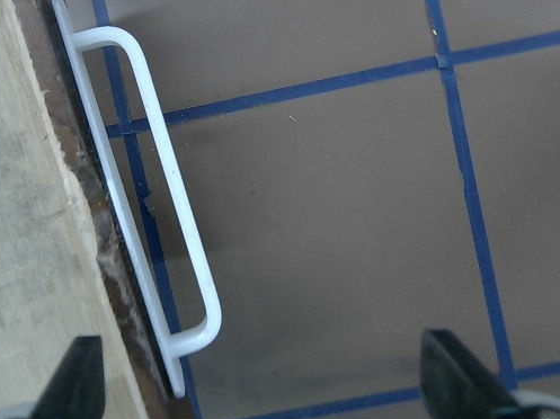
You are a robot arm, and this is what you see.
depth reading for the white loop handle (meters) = 0.260
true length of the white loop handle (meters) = 0.166
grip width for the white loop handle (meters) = 0.035
